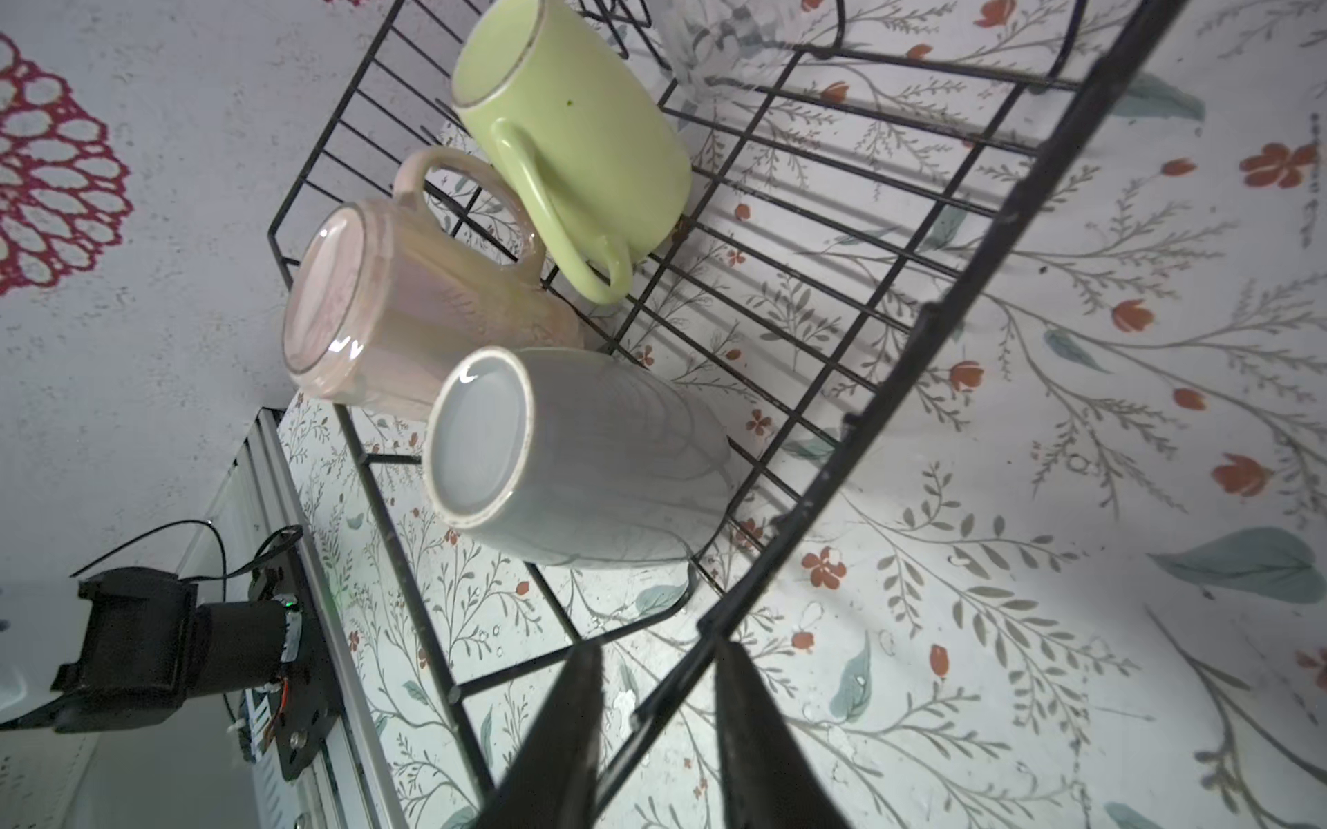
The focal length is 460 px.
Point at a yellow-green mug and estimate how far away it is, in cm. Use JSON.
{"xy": [560, 113], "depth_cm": 19.0}
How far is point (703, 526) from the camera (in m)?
0.205
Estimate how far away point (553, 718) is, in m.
0.071
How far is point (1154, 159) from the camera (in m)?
0.173
